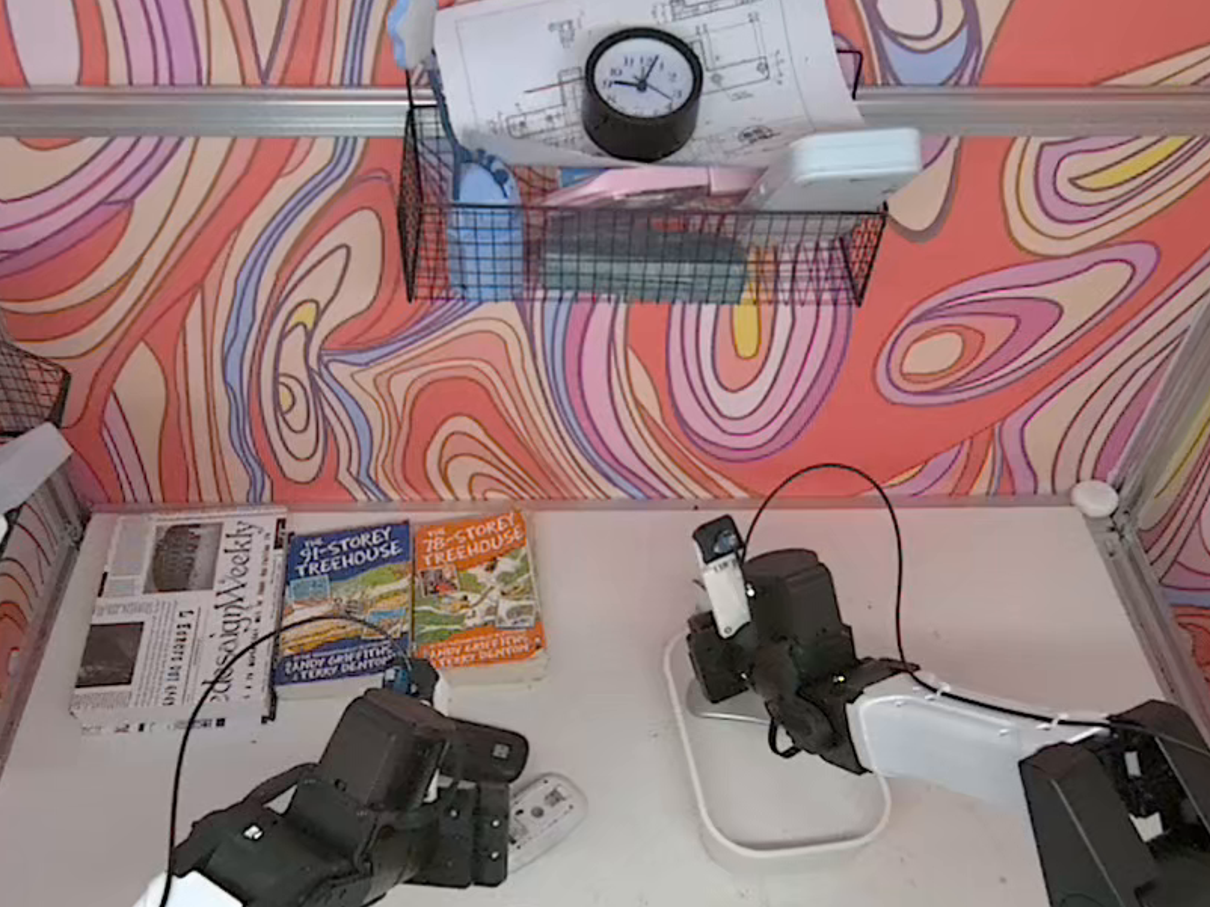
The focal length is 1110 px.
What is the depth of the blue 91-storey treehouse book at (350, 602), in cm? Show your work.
Opposite edges: (285, 602), (414, 602)
True size ≈ 13.0 cm
Size in pixels = 414 − 285 = 129 px
Distance from the camera = focal length × true size / size in pixels = 1110 × 13.0 / 129 = 111.9 cm
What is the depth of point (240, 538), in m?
1.146
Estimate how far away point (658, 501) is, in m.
1.263
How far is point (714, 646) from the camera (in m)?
0.908
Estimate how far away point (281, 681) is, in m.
1.050
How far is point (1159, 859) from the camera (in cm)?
53.2
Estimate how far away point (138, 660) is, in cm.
104.7
